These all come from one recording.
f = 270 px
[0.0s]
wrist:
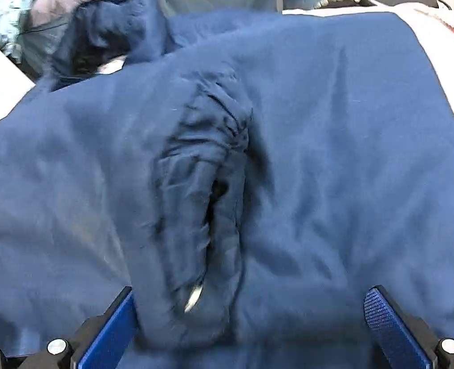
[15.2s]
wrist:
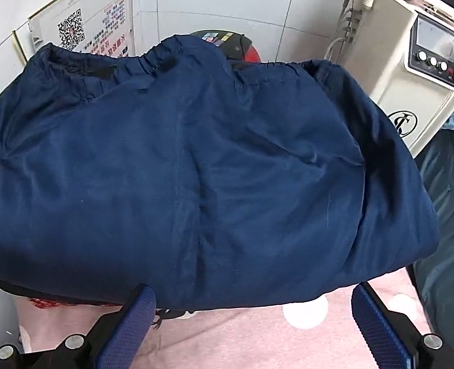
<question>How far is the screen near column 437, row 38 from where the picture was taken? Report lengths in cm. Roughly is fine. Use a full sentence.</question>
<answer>The estimated depth of the screen near column 437, row 38 from the camera is 56 cm.</answer>
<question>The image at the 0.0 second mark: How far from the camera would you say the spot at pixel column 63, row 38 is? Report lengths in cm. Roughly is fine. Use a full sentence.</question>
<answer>The spot at pixel column 63, row 38 appears at a camera distance of 28 cm.</answer>
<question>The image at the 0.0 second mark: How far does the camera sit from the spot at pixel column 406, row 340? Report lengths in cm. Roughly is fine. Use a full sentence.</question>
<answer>In camera coordinates, the spot at pixel column 406, row 340 has a depth of 6 cm.</answer>
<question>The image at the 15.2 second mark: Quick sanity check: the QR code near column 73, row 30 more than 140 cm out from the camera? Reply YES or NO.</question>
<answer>NO</answer>
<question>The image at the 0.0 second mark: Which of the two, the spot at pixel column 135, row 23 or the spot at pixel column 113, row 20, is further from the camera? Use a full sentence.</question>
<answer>Of the spot at pixel column 135, row 23 and the spot at pixel column 113, row 20, the one farther from the camera is the spot at pixel column 113, row 20.</answer>
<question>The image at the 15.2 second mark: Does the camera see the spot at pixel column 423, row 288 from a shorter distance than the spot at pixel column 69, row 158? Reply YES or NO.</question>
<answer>NO</answer>
